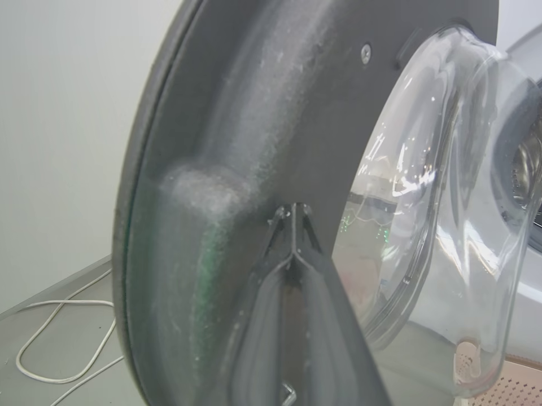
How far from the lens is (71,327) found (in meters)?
0.750

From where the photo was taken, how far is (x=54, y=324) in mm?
762

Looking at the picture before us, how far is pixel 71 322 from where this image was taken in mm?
762

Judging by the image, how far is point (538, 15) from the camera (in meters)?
0.303

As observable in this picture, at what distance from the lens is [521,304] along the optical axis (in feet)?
1.489

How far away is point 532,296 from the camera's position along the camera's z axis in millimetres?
441

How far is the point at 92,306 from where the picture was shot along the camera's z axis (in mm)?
810

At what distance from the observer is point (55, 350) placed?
0.694 metres

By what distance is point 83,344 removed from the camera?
703 millimetres
